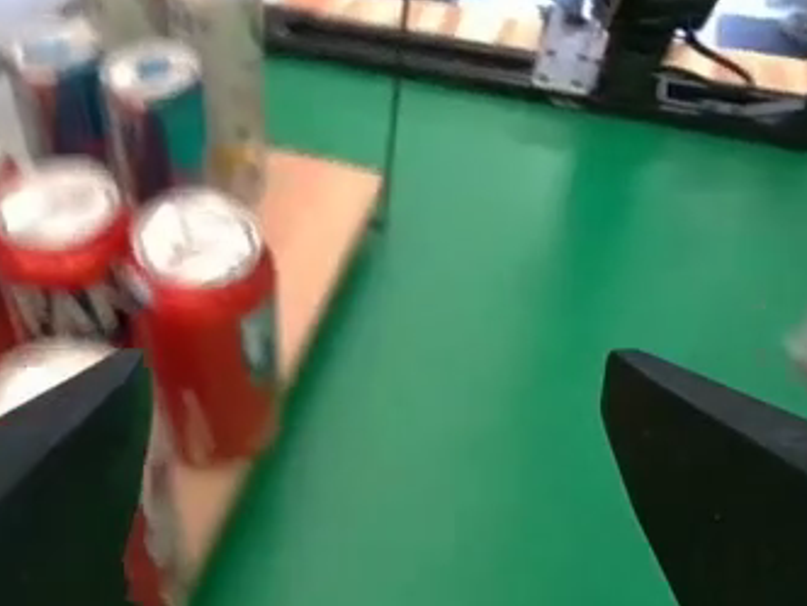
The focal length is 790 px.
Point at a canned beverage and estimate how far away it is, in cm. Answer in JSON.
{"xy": [198, 273], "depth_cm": 31.2}
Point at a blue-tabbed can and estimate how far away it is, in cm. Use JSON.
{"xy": [156, 98], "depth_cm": 39.6}
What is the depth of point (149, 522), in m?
0.273
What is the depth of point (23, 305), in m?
0.334
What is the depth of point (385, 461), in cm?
44.5
